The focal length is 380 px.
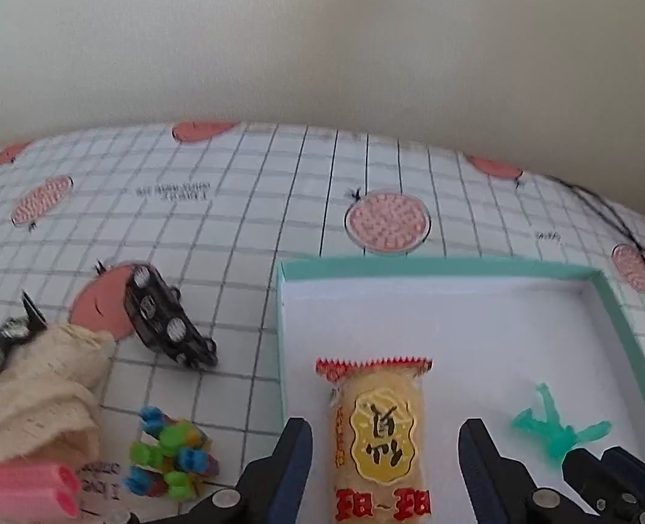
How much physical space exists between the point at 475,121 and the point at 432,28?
112 mm

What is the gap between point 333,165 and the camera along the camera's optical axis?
0.32m

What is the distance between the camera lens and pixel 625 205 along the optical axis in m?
0.38

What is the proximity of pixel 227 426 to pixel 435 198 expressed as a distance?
0.24 metres

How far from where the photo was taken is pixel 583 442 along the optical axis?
155 millimetres

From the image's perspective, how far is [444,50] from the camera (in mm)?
317

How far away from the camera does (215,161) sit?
316 mm

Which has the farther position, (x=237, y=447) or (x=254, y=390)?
(x=254, y=390)

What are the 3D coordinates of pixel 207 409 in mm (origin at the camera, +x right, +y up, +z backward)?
(-62, -74, -179)

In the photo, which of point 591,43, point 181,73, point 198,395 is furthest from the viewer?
point 181,73

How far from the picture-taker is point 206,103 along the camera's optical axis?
1.317 feet

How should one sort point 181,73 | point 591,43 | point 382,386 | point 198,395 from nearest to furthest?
point 382,386
point 198,395
point 591,43
point 181,73

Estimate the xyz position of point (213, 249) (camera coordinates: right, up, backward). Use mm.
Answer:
(-75, 11, -250)

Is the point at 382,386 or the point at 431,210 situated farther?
the point at 431,210

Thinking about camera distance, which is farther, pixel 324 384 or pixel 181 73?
pixel 181 73

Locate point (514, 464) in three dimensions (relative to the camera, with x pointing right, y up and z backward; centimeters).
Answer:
(4.8, -5.0, -7.5)

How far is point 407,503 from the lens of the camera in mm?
125

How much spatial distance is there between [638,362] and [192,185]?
0.36m

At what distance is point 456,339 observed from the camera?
0.20m

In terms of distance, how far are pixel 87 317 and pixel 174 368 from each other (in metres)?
0.08

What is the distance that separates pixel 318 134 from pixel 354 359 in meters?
0.24

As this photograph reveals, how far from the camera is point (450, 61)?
32.2 cm

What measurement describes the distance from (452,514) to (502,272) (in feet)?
0.52
